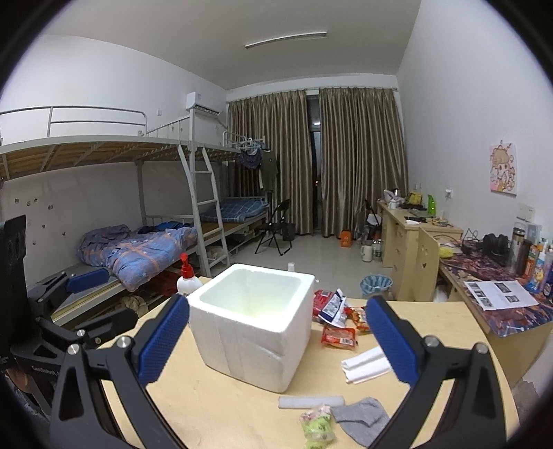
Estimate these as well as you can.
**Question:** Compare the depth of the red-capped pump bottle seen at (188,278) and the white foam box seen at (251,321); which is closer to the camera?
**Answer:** The white foam box, it seems.

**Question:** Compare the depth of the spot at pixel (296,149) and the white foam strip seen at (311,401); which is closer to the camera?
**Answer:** The white foam strip seen at (311,401), it seems.

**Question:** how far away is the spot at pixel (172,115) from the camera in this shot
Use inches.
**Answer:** The depth is 100.7 inches.

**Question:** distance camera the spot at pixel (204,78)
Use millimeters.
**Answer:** Roughly 2971 millimeters.

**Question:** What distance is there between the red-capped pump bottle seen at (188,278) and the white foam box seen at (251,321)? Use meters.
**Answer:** It's about 0.218 meters.

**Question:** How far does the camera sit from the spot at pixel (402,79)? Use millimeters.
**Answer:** I'd say 2299 millimeters.

